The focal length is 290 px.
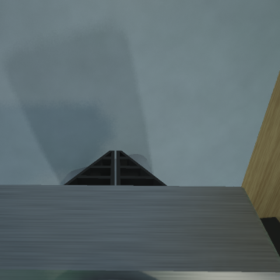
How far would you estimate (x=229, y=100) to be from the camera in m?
0.348

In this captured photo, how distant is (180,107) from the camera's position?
13.36 inches

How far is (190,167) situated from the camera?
15.42 inches

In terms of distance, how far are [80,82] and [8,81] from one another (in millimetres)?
73

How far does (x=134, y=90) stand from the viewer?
0.316m

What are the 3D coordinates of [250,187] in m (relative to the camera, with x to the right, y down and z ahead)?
(0.653, 0.279, 1.769)

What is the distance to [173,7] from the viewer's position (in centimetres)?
27.9

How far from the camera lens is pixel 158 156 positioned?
0.371 meters

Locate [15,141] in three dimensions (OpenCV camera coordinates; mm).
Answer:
(-144, 2, 318)

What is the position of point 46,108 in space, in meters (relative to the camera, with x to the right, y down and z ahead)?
(-0.102, -0.035, 0.305)

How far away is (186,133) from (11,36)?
0.223 m

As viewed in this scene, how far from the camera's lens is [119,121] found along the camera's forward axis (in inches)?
13.07

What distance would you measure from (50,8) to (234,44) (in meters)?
0.191

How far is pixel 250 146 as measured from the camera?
393mm

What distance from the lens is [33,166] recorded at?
1.117ft

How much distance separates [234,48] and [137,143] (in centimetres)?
15.0
